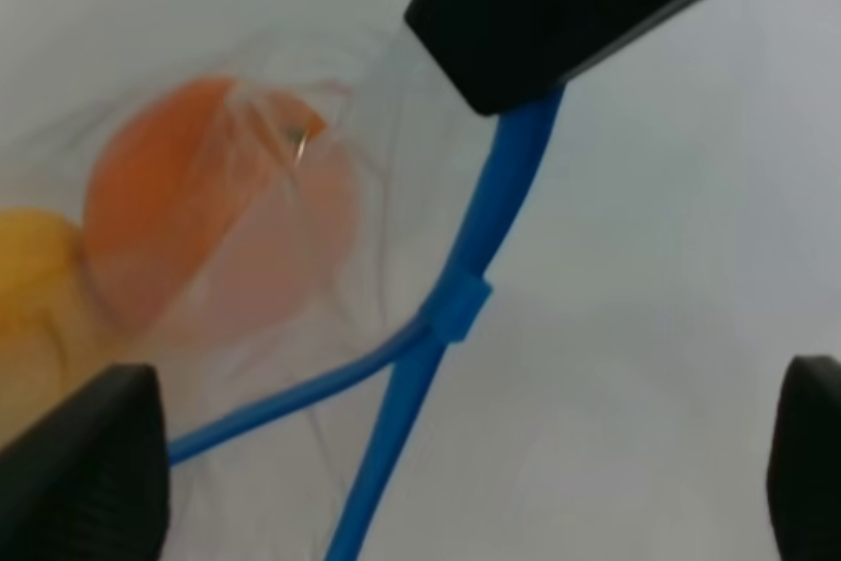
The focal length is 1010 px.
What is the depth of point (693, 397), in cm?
30.8
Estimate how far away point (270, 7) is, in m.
0.398
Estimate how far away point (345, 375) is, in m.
0.326
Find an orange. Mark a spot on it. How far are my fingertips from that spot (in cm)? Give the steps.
Where the fingertips would meet: pixel (474, 431), depth ≈ 12.4 cm
Orange: pixel (223, 205), depth ≈ 35.9 cm
Forward = object depth − fingertip depth = 35.9 − 12.4 = 23.5 cm
Right of the fingertips ≈ -8.2 cm
Down from the fingertips ≈ -2.3 cm
Straight-line distance = √(forward² + right² + down²) = √(23.5² + (-8.2)² + (-2.3)²) = 25.0 cm
